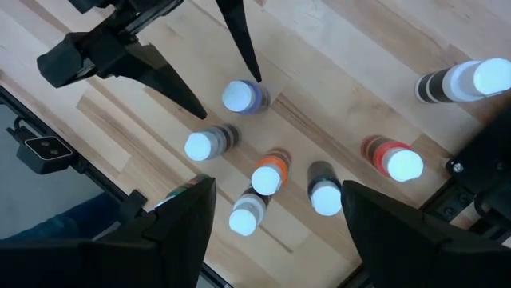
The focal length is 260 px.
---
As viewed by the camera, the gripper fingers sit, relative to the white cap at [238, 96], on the right.
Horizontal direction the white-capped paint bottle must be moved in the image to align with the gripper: right.
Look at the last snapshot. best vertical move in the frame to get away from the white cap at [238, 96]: down
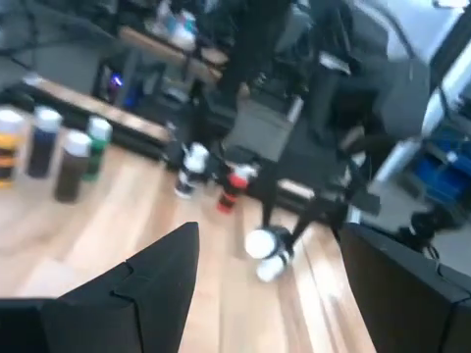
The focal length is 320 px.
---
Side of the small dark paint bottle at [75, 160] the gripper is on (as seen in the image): right
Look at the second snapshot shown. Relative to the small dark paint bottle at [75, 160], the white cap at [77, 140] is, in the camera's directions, 0.5cm to the right, 2.6cm up and 0.4cm back.
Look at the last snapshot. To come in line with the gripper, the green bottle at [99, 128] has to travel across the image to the right.
